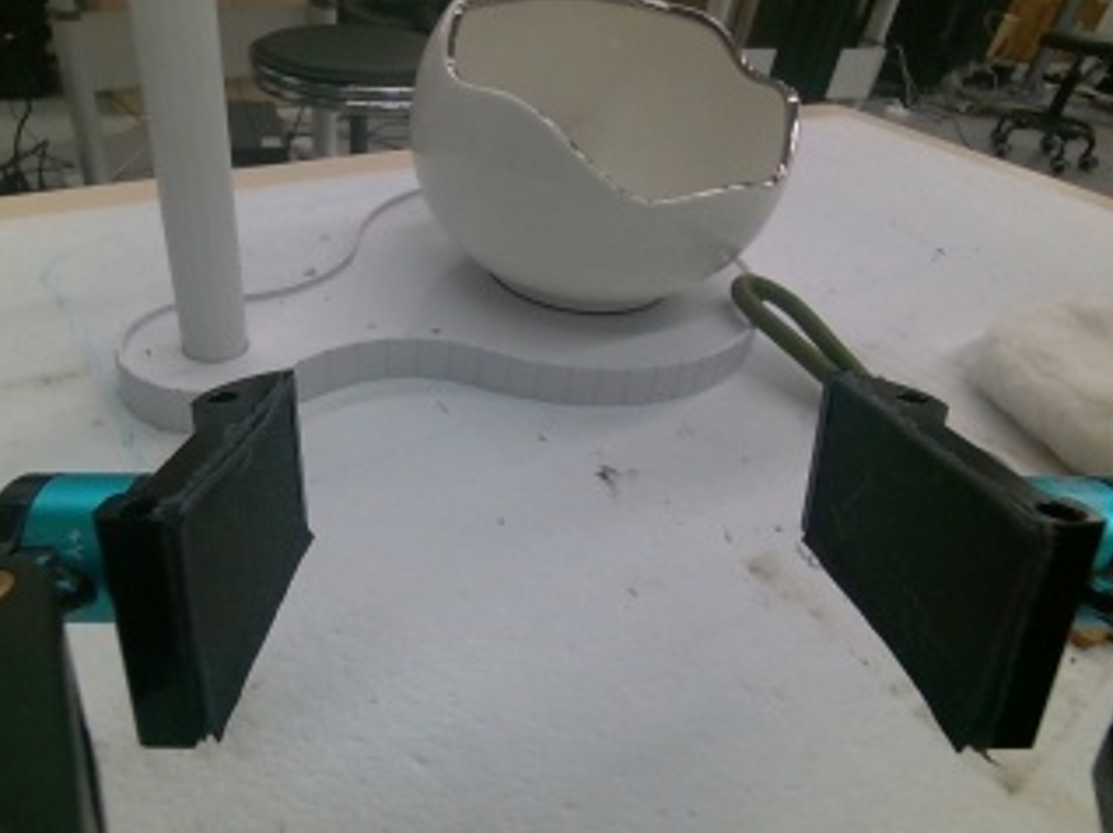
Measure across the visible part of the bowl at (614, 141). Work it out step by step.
Real size: about 13.1 cm
Edges: (414, 152), (792, 152)
Apparent size = 792 - 414 = 378 px
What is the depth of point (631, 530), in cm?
21.6
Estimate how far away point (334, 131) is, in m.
1.92
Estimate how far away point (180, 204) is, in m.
0.21
